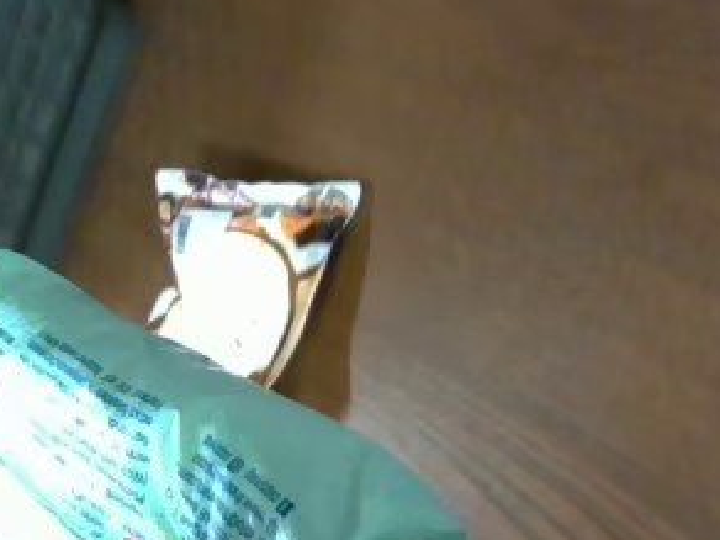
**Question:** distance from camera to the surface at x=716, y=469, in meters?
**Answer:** Roughly 0.273 m.

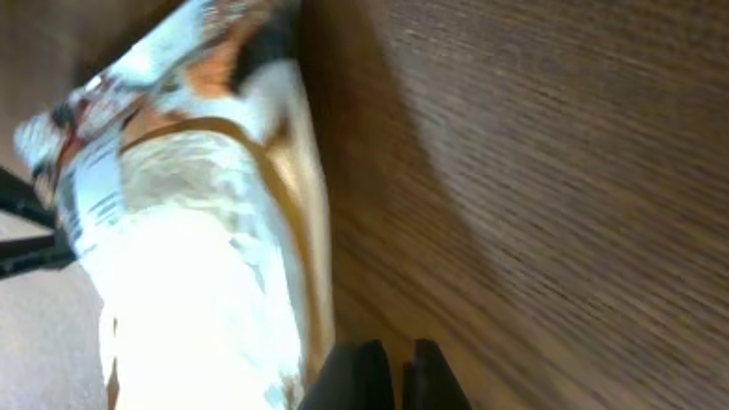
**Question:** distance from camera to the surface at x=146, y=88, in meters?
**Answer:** Roughly 0.189 m.

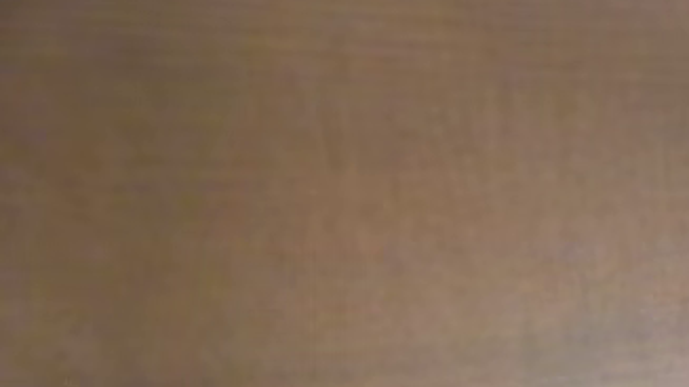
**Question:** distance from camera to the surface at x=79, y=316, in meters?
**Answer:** Roughly 0.266 m.

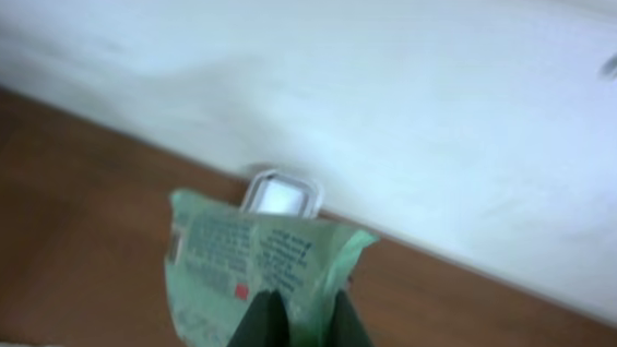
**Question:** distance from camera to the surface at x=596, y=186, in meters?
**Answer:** Roughly 0.375 m.

